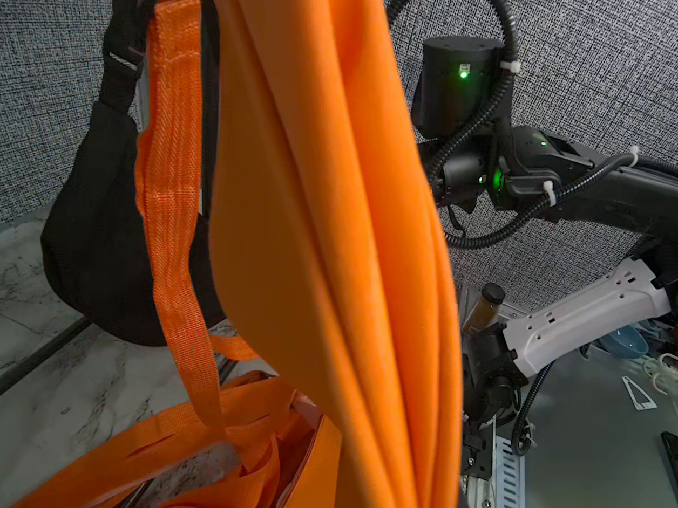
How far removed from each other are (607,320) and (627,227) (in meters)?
0.12

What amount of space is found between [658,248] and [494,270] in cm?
39.1

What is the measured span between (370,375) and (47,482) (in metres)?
0.44

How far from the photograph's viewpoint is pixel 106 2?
69.4cm

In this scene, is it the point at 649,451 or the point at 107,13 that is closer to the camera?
the point at 649,451

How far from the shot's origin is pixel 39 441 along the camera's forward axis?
43.4cm

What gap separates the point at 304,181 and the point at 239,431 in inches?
16.21

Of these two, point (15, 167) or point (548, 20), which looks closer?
point (548, 20)

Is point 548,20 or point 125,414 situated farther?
point 548,20

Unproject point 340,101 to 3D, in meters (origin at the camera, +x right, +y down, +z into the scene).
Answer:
(0.001, -0.024, 0.065)

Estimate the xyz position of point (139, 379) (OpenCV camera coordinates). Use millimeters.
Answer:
(-236, 146, 499)

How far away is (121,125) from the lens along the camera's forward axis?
378 mm

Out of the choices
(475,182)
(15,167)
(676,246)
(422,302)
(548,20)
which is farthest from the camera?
(15,167)

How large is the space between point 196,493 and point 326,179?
411 millimetres

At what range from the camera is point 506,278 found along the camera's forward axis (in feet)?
2.42

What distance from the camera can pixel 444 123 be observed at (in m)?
0.28

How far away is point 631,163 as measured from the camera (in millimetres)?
318

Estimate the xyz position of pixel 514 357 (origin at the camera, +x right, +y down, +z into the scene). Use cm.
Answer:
(23.0, 12.8, 43.4)

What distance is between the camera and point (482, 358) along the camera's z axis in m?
0.46

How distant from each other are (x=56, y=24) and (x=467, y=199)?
2.198 ft

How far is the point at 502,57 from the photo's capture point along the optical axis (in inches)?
9.95

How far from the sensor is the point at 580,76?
20.50 inches

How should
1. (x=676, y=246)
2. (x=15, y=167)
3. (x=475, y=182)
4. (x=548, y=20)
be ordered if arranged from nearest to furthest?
(x=475, y=182) < (x=676, y=246) < (x=548, y=20) < (x=15, y=167)
